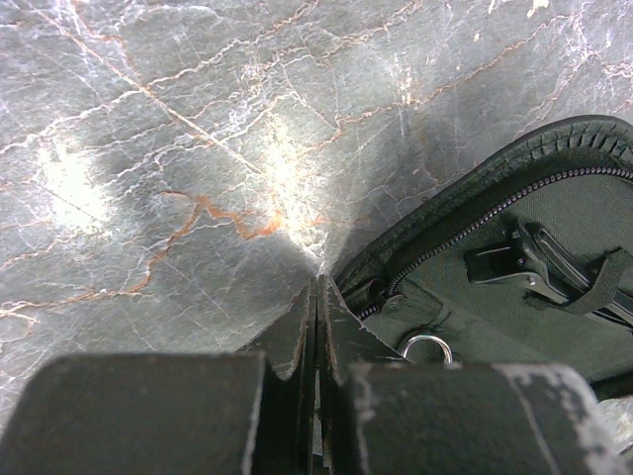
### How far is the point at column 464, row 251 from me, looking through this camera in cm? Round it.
~17 cm

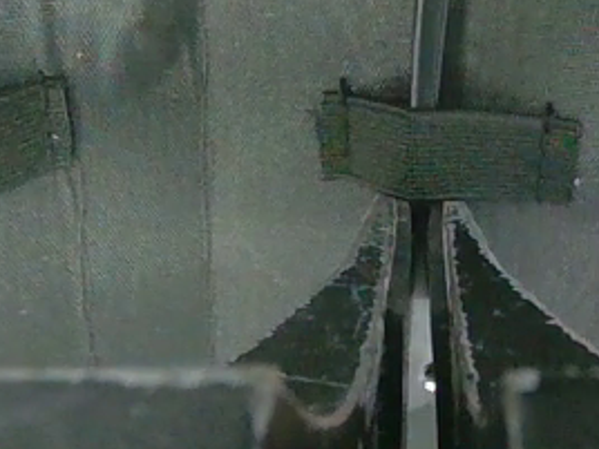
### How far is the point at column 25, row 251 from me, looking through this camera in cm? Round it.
~17 cm

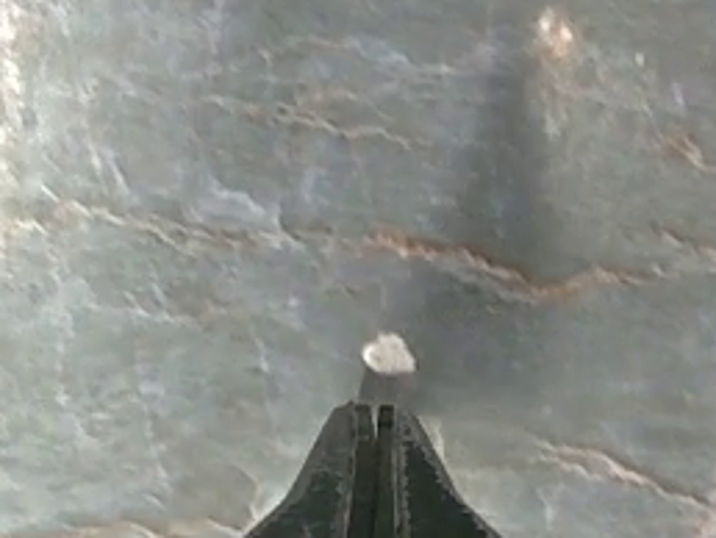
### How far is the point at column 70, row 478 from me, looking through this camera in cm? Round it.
~16 cm

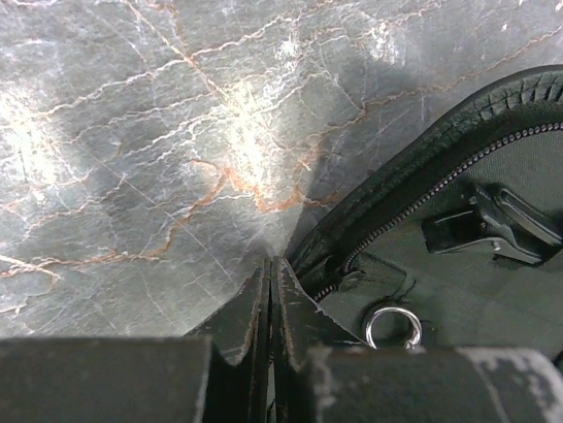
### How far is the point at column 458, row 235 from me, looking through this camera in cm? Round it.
~17 cm

